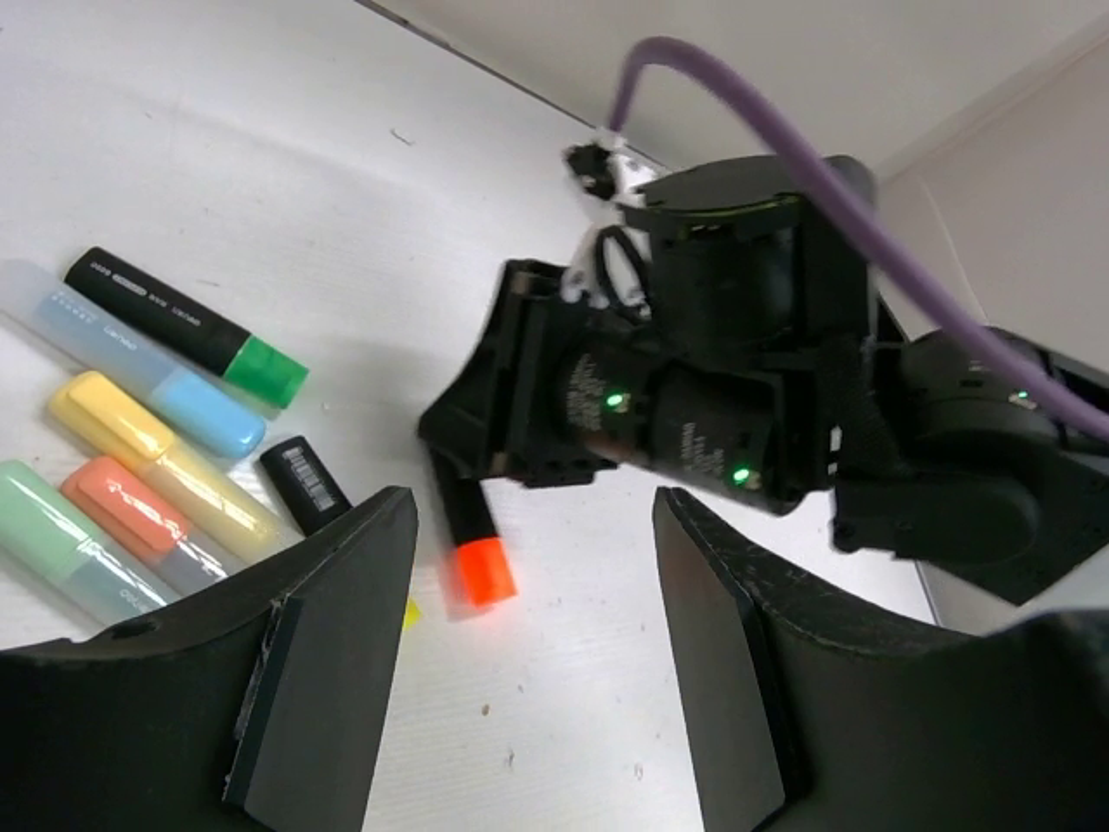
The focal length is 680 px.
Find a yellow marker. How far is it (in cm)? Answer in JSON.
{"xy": [90, 406], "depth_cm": 26.4}
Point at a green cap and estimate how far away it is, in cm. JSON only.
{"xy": [264, 371], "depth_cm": 31.7}
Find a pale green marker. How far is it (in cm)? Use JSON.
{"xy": [47, 536], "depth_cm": 24.0}
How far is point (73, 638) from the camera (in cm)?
24.4
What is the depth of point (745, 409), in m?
0.23
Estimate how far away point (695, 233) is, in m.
0.20
